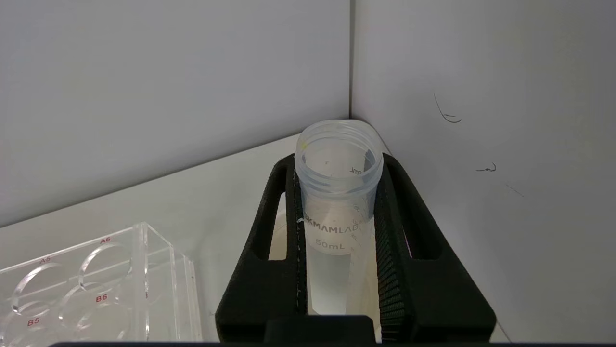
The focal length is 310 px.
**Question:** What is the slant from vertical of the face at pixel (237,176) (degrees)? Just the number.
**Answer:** 90

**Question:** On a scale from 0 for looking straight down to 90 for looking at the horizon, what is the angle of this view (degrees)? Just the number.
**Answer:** 37

